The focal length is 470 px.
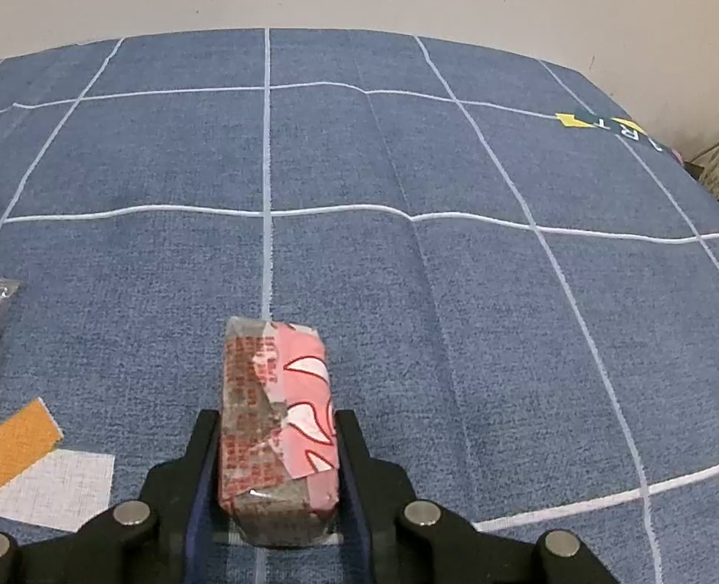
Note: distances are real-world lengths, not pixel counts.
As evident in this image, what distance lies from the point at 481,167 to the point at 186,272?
15.9 centimetres

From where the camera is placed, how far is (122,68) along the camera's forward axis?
11.04 inches

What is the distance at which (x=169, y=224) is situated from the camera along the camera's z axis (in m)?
0.176

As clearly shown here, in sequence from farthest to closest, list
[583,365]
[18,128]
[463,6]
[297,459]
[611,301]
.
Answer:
[463,6] → [18,128] → [611,301] → [583,365] → [297,459]

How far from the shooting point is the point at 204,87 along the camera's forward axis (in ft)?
0.867

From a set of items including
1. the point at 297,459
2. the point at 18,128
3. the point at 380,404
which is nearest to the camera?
the point at 297,459

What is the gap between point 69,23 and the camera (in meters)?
0.302

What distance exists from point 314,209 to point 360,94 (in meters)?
0.122

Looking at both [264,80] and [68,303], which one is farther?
[264,80]

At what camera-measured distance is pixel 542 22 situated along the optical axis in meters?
0.364

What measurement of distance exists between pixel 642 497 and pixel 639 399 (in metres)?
0.039

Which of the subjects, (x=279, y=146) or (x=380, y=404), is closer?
(x=380, y=404)

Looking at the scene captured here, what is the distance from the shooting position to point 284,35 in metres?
0.337

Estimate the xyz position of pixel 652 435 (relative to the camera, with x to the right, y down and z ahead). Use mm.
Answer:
(110, 50, 141)

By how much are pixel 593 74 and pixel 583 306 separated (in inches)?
13.92

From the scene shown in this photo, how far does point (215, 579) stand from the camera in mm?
96

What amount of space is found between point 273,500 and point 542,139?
267 millimetres

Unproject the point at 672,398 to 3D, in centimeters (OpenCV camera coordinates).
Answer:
(12.7, 4.0, 15.3)

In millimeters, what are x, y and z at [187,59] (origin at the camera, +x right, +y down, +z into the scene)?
(-118, -171, 293)

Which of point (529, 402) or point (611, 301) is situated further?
point (611, 301)

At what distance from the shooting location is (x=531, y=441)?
0.444 feet

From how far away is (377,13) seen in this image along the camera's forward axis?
1.150ft

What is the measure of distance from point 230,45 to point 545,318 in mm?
299
